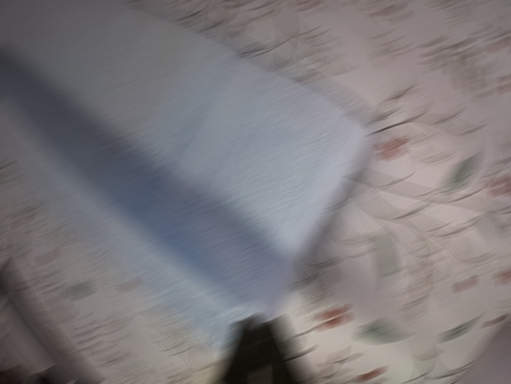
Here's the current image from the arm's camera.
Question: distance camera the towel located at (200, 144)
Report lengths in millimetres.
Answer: About 148mm.

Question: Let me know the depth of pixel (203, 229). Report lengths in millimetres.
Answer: About 145mm.

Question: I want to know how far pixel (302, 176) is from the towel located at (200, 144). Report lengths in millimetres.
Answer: About 58mm.

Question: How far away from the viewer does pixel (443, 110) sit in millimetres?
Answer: About 135mm.

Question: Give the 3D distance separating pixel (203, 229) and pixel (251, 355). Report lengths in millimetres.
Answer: About 85mm.

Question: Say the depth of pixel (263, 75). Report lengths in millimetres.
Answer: About 144mm.

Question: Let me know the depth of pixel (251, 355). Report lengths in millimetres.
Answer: About 69mm.

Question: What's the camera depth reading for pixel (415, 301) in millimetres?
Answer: About 136mm.

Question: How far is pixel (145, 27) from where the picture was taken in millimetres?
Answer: About 154mm.

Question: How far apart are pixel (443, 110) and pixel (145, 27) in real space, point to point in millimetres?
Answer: About 204mm.

